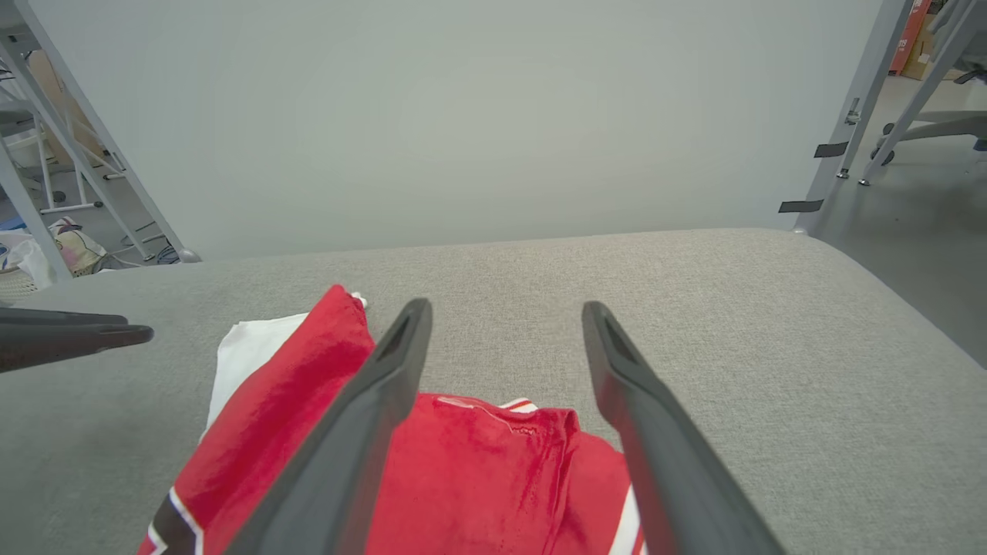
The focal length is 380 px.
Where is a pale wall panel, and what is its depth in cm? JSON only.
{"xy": [463, 116], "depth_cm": 56.9}
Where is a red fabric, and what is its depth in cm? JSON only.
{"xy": [478, 462], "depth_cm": 19.9}
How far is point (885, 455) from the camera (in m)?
0.22
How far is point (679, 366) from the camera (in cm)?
27.9
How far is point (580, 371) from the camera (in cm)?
28.2
